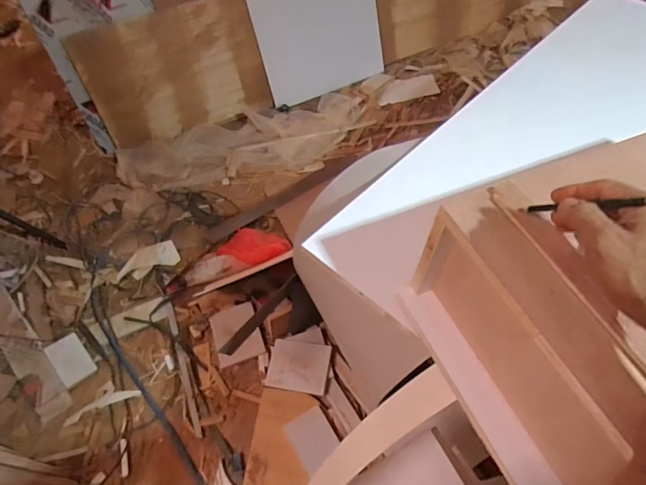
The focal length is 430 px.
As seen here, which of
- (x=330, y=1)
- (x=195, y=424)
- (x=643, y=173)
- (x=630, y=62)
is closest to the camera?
(x=643, y=173)

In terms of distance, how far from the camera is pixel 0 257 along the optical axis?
1.476m

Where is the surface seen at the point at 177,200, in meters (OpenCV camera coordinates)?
(-0.597, -0.172, 1.748)

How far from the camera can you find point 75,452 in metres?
1.238

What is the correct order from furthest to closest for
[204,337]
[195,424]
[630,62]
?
[204,337] → [195,424] → [630,62]

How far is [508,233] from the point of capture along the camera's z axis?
448 millimetres

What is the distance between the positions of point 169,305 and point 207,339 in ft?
0.630

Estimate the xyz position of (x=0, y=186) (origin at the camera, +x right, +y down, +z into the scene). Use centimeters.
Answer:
(-135.7, -23.7, 178.9)

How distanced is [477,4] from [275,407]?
87.69 inches

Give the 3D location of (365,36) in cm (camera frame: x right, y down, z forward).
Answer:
(21.0, -103.2, 214.3)

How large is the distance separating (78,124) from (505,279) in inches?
87.35

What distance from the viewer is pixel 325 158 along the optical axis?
191.0 centimetres

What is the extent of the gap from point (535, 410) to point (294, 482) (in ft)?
2.870

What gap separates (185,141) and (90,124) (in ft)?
1.319

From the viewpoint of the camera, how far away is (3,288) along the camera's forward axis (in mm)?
1422

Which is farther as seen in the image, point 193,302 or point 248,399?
point 193,302

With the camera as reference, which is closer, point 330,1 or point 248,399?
point 248,399

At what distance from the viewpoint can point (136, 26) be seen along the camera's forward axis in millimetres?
1759

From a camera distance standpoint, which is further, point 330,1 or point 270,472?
point 330,1

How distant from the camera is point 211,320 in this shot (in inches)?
57.29

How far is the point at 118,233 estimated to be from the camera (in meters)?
1.670

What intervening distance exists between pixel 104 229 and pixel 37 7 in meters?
0.842

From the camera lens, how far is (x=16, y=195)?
5.857 feet
